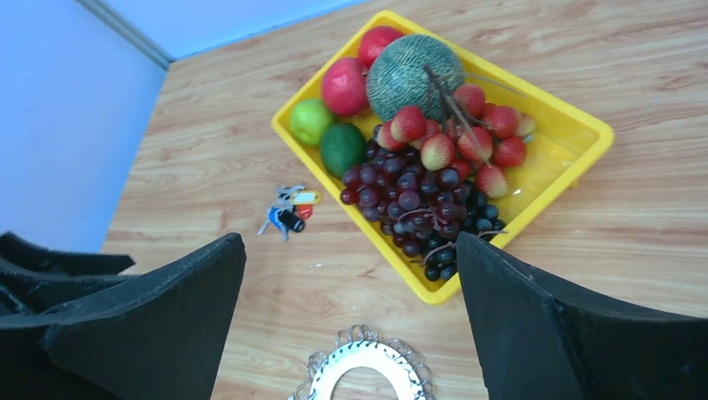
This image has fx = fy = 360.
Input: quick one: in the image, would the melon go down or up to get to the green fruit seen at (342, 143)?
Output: Down
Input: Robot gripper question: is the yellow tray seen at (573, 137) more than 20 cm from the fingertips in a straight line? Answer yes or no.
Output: Yes
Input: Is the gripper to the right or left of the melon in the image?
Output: Left
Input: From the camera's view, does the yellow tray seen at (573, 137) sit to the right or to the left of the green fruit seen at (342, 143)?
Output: Right
